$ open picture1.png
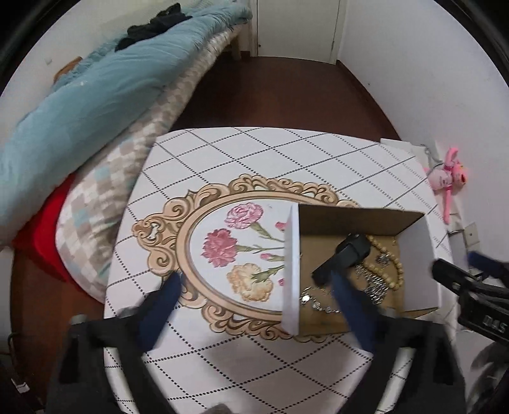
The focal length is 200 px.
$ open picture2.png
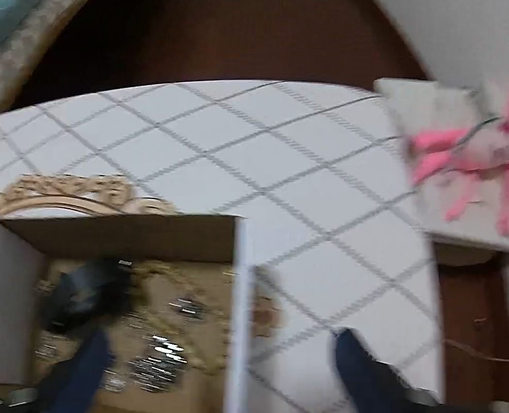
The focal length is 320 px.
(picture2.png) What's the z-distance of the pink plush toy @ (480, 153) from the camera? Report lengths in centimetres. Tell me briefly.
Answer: 54 centimetres from the camera.
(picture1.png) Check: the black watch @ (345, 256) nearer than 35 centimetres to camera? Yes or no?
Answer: yes
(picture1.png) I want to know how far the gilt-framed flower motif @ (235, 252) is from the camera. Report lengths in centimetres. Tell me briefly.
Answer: About 23 centimetres.
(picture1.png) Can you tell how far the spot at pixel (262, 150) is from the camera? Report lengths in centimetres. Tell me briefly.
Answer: I'd estimate 30 centimetres.
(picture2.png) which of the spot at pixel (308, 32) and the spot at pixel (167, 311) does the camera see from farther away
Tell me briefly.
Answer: I think the spot at pixel (308, 32).
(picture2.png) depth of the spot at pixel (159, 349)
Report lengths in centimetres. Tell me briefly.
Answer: About 19 centimetres.
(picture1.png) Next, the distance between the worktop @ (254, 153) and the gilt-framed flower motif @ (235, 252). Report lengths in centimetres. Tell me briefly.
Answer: Straight line: 16 centimetres.
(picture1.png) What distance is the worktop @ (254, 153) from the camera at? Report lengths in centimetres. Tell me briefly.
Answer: That's 30 centimetres.
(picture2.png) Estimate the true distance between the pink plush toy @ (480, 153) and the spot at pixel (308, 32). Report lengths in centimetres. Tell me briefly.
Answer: About 87 centimetres, straight-line.
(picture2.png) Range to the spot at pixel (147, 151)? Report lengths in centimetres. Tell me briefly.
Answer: Looks like 28 centimetres.
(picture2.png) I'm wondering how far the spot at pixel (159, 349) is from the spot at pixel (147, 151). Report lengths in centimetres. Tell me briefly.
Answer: About 17 centimetres apart.
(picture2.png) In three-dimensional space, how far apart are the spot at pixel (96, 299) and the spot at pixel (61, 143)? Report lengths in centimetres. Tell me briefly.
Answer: Around 18 centimetres, point to point.
